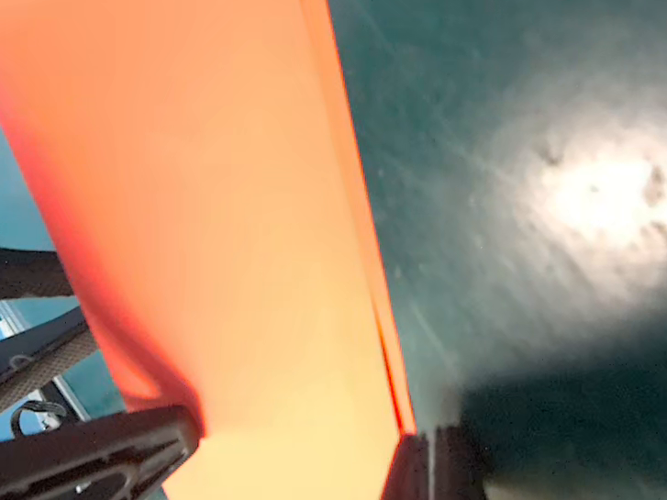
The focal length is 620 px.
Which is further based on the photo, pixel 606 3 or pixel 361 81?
pixel 361 81

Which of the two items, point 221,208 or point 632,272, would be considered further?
point 221,208

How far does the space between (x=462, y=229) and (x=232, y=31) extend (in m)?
0.043

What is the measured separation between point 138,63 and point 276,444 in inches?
3.02

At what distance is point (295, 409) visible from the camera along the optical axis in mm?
127

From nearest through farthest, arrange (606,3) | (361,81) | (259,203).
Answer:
(606,3) < (361,81) < (259,203)

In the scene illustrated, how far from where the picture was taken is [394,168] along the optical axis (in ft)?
0.266

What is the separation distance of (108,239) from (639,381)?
0.106 m

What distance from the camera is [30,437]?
0.431 feet

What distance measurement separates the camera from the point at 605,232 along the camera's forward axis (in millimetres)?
59

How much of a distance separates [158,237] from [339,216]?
0.046 metres

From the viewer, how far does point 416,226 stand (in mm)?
83

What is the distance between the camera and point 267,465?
146mm

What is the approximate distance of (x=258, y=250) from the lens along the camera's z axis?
0.360 ft

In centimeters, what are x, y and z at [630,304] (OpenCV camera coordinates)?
(3.0, 0.5, 6.0)

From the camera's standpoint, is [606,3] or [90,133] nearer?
[606,3]

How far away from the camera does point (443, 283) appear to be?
0.274 feet

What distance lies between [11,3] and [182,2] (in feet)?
0.144

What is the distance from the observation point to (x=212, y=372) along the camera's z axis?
0.138 meters

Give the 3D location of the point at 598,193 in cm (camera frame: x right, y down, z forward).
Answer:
(2.6, -0.5, 5.7)

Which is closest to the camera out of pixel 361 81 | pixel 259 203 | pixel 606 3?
pixel 606 3

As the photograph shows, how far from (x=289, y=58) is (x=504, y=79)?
0.116ft

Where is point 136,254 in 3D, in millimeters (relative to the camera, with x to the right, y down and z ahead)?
(-38, -1, 133)
